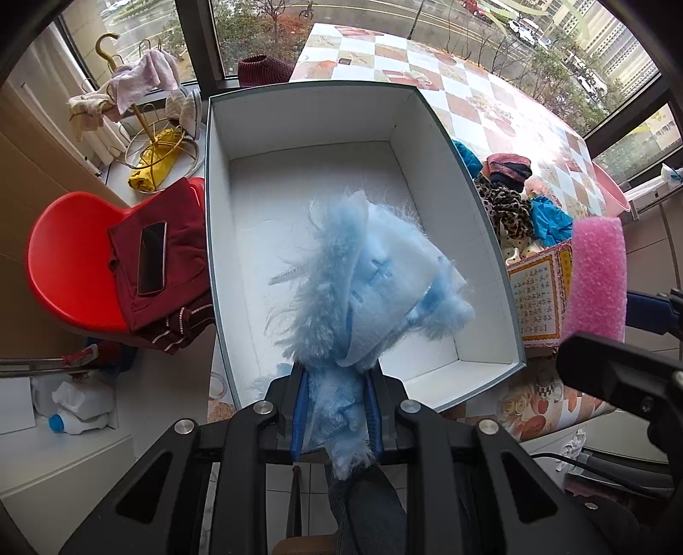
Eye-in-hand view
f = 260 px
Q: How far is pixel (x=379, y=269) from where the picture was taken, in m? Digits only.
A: 0.086
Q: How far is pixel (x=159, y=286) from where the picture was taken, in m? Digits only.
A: 0.446
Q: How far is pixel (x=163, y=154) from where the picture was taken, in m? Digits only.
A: 0.739
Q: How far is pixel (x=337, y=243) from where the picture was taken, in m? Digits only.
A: 0.083
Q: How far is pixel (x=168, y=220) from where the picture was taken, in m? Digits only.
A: 0.479
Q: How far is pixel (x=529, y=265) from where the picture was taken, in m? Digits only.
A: 0.174
